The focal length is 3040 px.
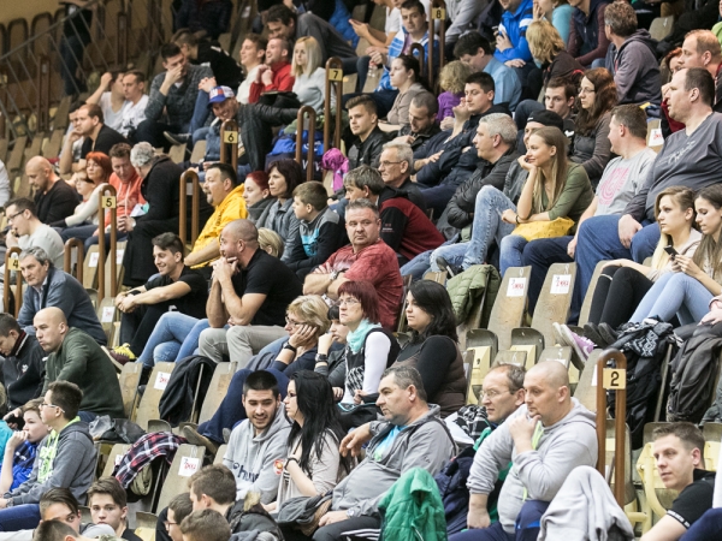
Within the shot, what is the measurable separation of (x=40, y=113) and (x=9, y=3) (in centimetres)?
200

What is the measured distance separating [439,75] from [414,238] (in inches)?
124

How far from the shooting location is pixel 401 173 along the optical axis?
16089mm

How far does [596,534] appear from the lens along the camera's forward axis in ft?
31.2

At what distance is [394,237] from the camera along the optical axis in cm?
1554

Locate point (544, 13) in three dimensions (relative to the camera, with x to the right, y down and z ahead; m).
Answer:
(1.12, -1.57, 18.55)

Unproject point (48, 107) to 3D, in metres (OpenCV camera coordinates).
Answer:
(-2.76, -1.44, 26.87)

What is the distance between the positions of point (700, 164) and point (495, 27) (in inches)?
262

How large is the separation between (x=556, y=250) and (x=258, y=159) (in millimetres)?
6011

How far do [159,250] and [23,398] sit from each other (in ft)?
4.06

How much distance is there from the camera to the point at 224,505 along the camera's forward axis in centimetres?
1113

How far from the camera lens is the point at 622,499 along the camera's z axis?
10.2 m

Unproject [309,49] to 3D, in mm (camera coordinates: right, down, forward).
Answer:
(-343, -1483, 20405)

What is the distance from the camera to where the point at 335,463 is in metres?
11.8

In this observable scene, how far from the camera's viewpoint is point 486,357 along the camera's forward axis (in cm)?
1318

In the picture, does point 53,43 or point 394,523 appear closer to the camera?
point 394,523

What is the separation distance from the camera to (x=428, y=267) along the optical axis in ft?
50.3

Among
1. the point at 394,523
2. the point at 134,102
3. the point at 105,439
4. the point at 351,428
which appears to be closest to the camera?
the point at 394,523

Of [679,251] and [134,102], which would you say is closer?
[679,251]

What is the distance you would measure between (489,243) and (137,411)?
7.10 ft

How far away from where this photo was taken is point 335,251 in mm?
16118

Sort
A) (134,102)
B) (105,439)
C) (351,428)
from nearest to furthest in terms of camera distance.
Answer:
(351,428) < (105,439) < (134,102)
